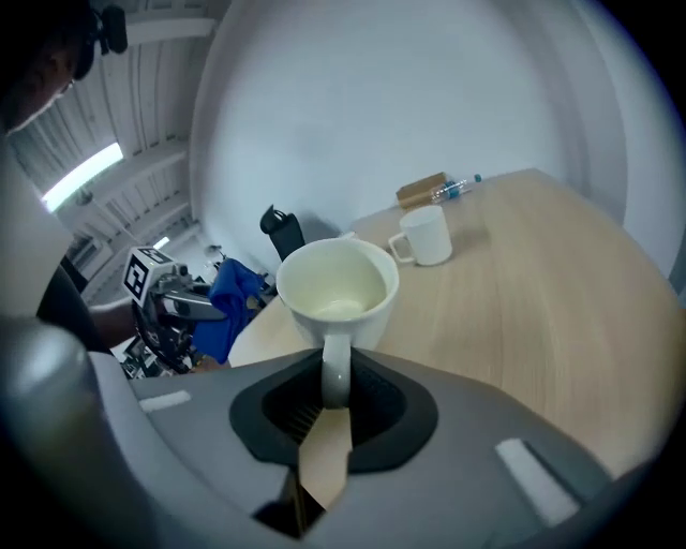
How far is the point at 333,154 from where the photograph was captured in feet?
2.699

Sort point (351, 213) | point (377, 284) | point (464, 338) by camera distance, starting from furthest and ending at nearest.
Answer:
point (351, 213) > point (464, 338) > point (377, 284)

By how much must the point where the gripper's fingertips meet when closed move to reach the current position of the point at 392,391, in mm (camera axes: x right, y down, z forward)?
(29, -1, -48)

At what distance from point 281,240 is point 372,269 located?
122.6cm

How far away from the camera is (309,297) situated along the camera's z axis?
13.4 cm

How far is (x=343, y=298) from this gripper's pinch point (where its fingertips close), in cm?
4.7

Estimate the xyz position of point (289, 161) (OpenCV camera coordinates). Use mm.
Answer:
(-367, -759, 981)

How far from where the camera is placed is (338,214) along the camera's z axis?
108.4 centimetres

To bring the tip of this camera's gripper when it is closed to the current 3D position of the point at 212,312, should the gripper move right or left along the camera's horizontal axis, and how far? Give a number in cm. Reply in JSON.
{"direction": "left", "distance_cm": 16.5}

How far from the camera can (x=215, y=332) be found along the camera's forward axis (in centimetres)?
18.0

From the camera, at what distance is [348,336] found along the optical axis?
9.9cm

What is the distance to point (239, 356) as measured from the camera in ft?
1.301

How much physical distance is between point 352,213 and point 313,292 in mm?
975

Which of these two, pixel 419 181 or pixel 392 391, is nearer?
pixel 392 391

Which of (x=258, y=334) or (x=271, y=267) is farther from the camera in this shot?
(x=271, y=267)

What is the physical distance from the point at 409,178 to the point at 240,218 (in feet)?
6.424

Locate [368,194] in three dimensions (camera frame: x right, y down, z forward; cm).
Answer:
(15.0, -43.8, 88.7)

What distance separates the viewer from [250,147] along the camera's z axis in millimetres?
1045

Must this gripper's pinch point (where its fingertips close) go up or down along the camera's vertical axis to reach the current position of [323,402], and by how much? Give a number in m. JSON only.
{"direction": "down", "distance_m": 0.028}

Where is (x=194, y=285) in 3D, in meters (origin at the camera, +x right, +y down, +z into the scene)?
(-0.250, 0.027, 0.217)

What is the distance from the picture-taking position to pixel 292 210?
4.205 ft

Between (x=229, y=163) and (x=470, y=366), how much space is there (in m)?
2.085

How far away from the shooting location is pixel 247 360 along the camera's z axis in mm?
363

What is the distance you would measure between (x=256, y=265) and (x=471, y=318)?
108.80 inches

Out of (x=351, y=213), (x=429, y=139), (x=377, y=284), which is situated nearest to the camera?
(x=377, y=284)

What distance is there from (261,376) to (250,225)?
210.2 cm

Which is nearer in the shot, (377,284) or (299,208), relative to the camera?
(377,284)
